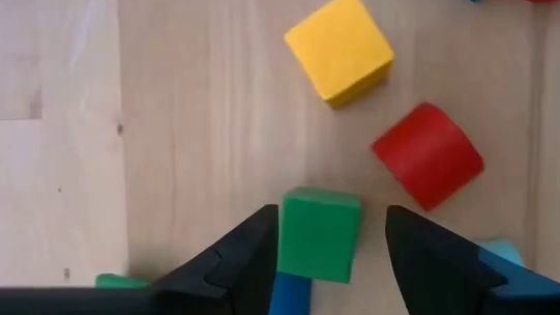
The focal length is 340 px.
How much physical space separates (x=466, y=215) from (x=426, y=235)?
7.5 cm

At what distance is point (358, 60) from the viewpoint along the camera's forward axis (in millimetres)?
117

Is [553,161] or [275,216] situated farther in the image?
[553,161]

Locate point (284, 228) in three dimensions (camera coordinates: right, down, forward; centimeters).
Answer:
(0.2, 2.7, 12.6)

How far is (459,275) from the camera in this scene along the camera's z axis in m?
0.062

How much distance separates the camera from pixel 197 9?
0.162 meters

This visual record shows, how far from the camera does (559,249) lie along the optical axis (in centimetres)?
13.1

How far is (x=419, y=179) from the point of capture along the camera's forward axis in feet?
0.407

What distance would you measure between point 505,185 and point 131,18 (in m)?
0.189

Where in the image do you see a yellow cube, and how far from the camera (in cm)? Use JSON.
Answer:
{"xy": [341, 48], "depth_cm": 11.9}

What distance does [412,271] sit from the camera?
83mm

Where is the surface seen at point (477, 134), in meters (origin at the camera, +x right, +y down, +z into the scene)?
(0.084, -0.010, 0.137)

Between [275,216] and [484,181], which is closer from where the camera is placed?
[275,216]

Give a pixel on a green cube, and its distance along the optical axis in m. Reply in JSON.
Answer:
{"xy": [319, 234], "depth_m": 0.123}

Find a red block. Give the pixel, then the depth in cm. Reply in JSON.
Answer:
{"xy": [429, 155], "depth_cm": 12.3}

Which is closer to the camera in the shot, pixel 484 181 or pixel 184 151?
pixel 484 181

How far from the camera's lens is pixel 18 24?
183 millimetres

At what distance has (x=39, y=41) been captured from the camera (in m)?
0.180

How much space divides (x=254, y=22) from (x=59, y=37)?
0.102 meters
